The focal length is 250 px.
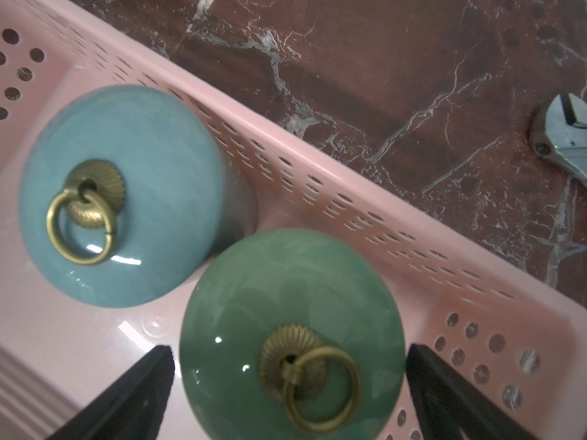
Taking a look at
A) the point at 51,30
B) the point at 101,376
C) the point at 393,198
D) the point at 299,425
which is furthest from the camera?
the point at 101,376

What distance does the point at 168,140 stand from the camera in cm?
8.7

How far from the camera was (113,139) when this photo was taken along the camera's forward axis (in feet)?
0.278

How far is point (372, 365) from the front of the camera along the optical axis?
0.263 feet

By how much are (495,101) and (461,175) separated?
57 millimetres

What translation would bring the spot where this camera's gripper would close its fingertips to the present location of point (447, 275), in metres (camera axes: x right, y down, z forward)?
(0.077, -0.024, 0.028)

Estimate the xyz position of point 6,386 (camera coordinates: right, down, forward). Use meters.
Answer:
(-0.202, 0.109, 0.171)

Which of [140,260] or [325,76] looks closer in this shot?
[140,260]

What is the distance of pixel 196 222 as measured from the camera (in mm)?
88

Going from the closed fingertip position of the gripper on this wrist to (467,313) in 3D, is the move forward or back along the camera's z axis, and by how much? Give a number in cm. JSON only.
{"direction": "forward", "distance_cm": 4.2}

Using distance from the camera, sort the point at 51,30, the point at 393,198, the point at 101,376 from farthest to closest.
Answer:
the point at 101,376, the point at 51,30, the point at 393,198

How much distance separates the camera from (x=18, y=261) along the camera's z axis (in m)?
0.176

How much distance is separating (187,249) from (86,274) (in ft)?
0.114

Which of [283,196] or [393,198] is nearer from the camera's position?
[393,198]

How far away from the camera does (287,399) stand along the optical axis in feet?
0.232

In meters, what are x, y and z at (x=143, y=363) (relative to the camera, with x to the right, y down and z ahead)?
(-0.050, 0.044, 0.081)

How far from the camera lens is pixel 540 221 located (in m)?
0.172

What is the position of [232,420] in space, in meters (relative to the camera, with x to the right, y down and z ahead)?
(-0.020, 0.061, 0.081)

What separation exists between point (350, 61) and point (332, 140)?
0.191 ft

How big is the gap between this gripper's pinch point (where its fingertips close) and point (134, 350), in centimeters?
13.7

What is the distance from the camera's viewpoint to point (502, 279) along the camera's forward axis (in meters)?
0.092

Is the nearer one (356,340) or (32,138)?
(356,340)

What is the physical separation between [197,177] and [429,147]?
0.531 ft

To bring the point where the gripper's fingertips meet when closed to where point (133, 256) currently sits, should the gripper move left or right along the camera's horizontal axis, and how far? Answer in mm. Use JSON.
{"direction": "left", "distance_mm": 53}

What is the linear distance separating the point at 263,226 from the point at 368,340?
0.107 meters

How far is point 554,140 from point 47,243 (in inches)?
10.74

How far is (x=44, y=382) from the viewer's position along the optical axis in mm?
170
